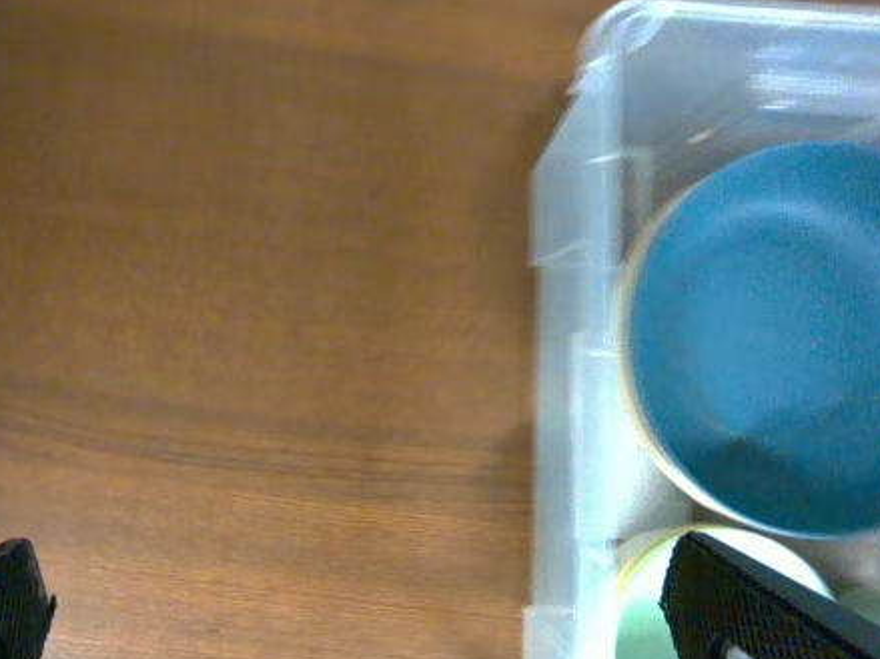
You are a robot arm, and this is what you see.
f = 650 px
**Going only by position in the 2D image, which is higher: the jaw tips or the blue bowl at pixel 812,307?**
The blue bowl at pixel 812,307.

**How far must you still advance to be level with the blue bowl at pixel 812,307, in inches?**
11.0 inches.

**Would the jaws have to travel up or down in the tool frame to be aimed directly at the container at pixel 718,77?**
Up.

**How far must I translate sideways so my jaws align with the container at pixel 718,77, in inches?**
6.9 inches to the right.

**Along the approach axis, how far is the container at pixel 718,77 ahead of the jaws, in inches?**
10.8 inches.

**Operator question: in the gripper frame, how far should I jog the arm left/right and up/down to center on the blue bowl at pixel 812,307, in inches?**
10.4 inches to the right, 3.0 inches down.

